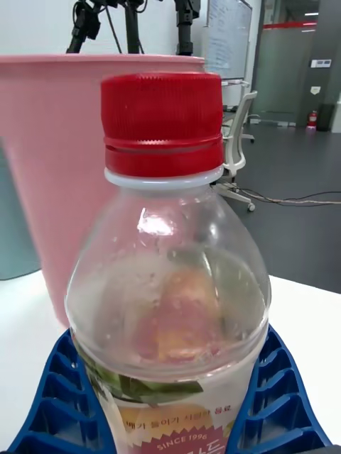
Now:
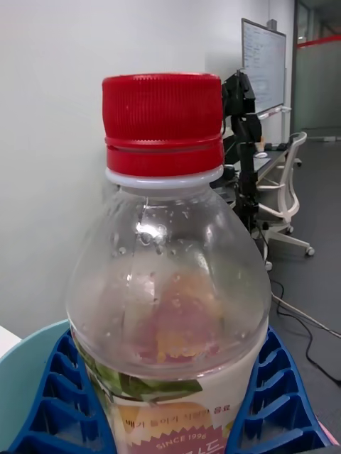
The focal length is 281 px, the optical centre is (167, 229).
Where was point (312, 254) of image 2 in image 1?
[252, 210]
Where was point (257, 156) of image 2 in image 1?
hidden
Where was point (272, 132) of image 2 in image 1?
[230, 104]
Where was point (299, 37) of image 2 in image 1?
[265, 19]
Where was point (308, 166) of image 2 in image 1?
[261, 142]
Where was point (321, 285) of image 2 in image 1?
[257, 233]
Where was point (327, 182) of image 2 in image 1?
[275, 156]
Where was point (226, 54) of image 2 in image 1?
hidden
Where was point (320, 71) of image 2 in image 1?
[281, 55]
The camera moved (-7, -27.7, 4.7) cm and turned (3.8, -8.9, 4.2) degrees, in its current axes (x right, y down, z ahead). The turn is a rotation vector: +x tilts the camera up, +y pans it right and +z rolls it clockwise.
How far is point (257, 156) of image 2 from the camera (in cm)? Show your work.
Same point in image 1: hidden, so can't triangulate
Depth by eye ≈ 236.3 cm
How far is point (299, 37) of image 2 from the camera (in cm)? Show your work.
Same point in image 1: (265, 19)
Lens distortion: too large to triangulate
Depth by eye ≈ 529.7 cm
